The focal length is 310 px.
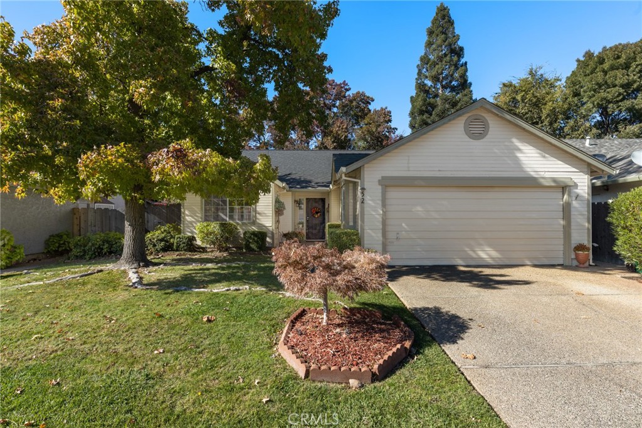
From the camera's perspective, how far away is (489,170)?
359 inches

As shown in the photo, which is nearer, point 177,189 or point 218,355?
point 218,355

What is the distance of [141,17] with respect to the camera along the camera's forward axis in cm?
687

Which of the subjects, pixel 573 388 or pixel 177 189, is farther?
pixel 177 189

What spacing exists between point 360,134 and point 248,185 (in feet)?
72.6

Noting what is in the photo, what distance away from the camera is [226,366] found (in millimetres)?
3414

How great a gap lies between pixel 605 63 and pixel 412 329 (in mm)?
32449

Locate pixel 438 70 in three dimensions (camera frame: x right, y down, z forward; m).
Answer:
(11.44, -13.97, 30.56)

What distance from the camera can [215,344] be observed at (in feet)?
12.8

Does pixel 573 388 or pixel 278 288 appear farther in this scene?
pixel 278 288

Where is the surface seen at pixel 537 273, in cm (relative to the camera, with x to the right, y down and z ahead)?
(554, 152, 803)

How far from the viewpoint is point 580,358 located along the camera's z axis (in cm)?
368

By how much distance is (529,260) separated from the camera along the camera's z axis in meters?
9.23

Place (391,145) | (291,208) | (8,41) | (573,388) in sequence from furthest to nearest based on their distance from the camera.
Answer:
(291,208)
(391,145)
(8,41)
(573,388)

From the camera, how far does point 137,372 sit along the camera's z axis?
3309 mm

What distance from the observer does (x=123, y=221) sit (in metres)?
13.5

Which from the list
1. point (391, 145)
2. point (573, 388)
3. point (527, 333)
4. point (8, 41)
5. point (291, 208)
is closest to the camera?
point (573, 388)

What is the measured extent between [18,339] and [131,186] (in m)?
3.04

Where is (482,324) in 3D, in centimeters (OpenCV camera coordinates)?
(238, 163, 462)

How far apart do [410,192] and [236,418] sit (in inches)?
304

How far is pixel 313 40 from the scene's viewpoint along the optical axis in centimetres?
736

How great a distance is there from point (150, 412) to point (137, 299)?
329 centimetres

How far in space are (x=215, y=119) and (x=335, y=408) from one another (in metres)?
7.41
